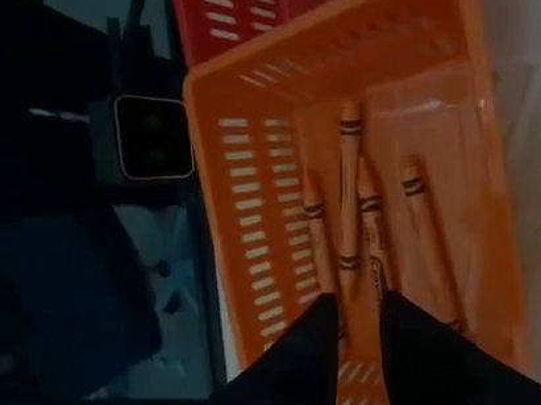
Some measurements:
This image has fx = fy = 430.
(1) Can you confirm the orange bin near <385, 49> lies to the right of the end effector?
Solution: yep
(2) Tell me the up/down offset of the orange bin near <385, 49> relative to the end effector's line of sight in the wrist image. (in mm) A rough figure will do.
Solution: 63 millimetres up
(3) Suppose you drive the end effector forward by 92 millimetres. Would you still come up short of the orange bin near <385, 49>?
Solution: nope
